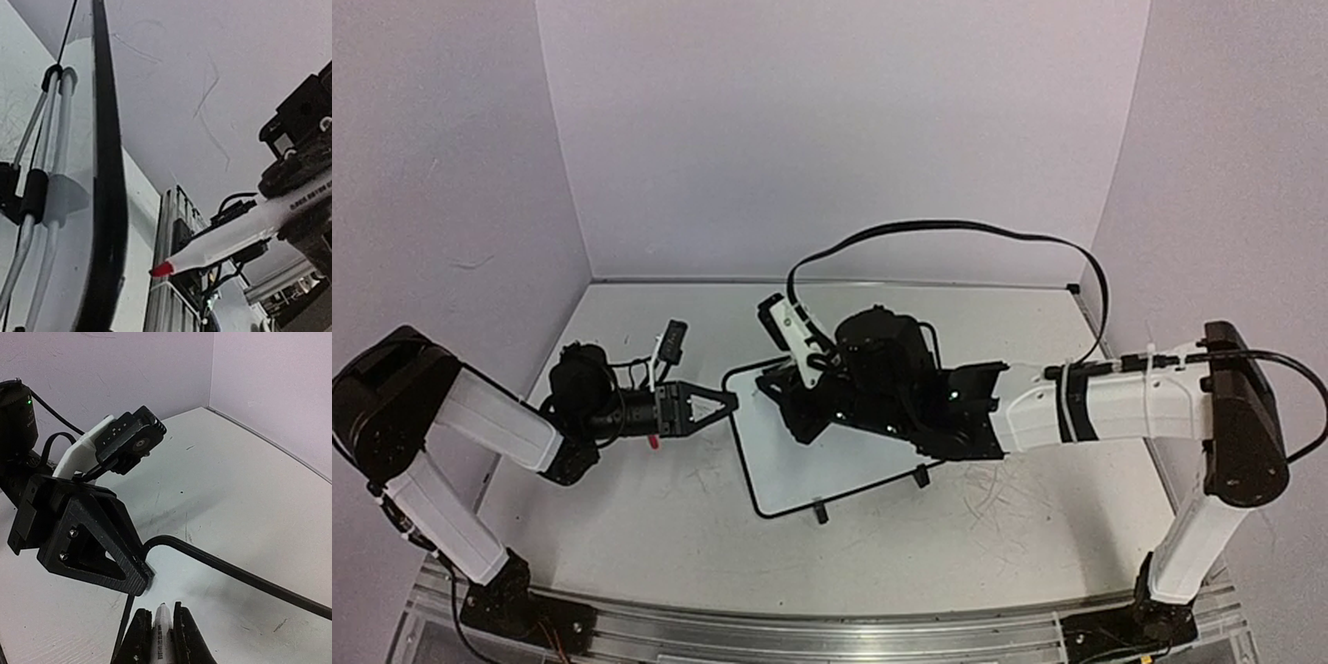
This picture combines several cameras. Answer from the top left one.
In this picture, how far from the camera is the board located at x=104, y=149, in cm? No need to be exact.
Approximately 9 centimetres.
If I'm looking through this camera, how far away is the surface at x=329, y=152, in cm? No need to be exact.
Approximately 13 centimetres.
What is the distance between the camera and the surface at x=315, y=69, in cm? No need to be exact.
Approximately 76 centimetres.
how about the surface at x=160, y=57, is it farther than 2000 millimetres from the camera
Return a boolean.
False
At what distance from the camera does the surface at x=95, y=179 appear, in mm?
Approximately 88 millimetres.
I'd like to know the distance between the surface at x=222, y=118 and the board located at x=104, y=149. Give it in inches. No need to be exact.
Approximately 28 inches.
